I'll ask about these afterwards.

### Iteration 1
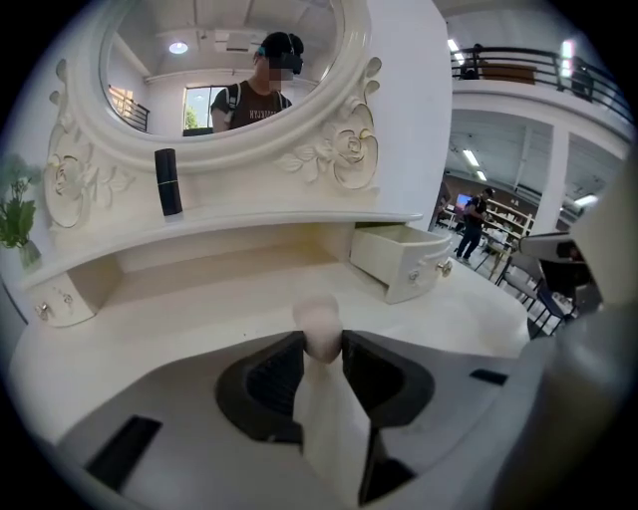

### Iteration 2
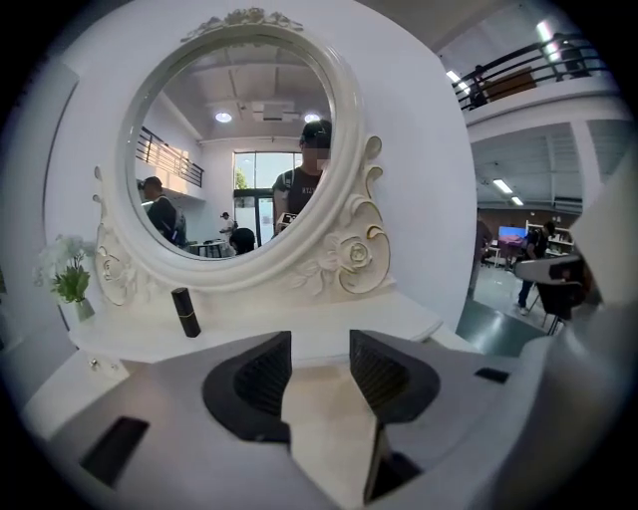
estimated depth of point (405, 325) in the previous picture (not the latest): 14.5 cm
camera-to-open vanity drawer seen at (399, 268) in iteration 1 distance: 15.2 cm
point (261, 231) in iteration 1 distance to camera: 24.6 cm
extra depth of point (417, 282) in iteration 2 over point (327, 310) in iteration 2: 13.6 cm
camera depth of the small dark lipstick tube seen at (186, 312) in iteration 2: 16.0 cm
